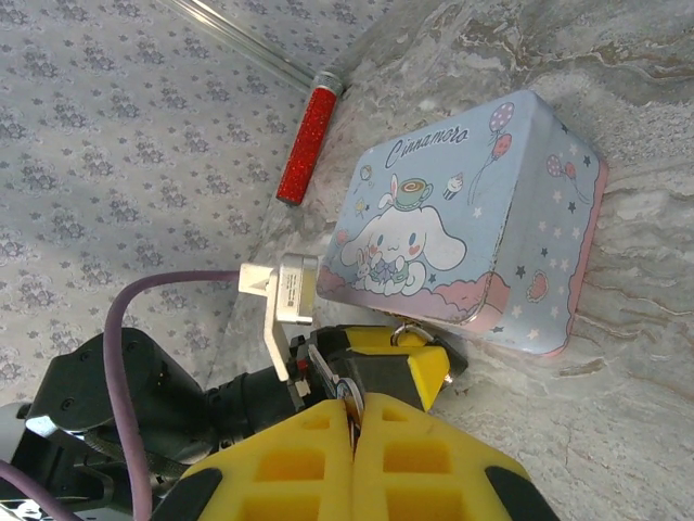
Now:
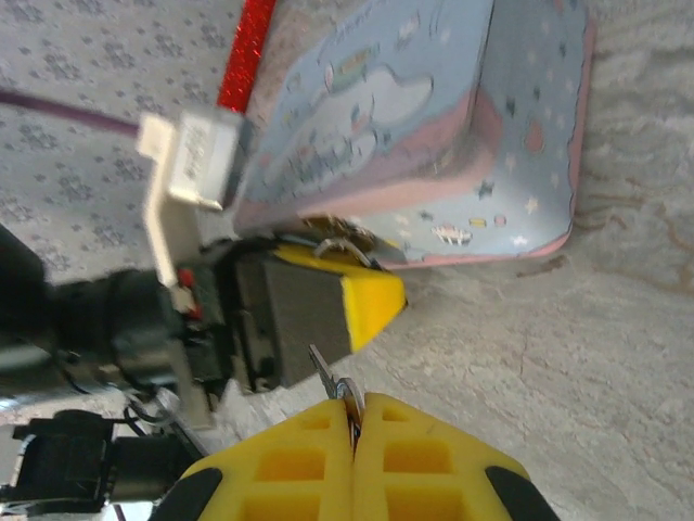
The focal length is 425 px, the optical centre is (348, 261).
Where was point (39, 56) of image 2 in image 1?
[133, 145]
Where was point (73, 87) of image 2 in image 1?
[156, 169]
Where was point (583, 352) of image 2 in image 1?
[622, 449]
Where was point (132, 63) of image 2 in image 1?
[206, 148]
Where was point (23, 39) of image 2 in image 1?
[122, 131]
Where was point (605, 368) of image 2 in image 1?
[642, 466]
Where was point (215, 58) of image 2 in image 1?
[276, 142]
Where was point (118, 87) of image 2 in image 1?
[193, 168]
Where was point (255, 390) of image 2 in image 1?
hidden
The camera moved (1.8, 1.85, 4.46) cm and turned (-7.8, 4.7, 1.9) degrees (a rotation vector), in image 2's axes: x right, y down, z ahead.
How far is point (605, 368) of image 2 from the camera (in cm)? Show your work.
In image 1: (642, 466)
Lens distortion: small
Without the rotation = (642, 466) rotated by (7.8, -4.7, -1.9) degrees = (585, 382)
Shift in x = 585 - 605 = -20 px
Pixels from centre = 585 - 348 = 237 px
Depth = (focal length · move right - pixels from centre · move ahead) / shift = (425 · 1.8 - 237 · 4.46) / (-20) = (765 - 1057.02) / (-20) = -292.02 / (-20) = 14.6 cm
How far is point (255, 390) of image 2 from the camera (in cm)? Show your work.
In image 1: hidden, so can't triangulate
Estimated depth ≈ 19.3 cm
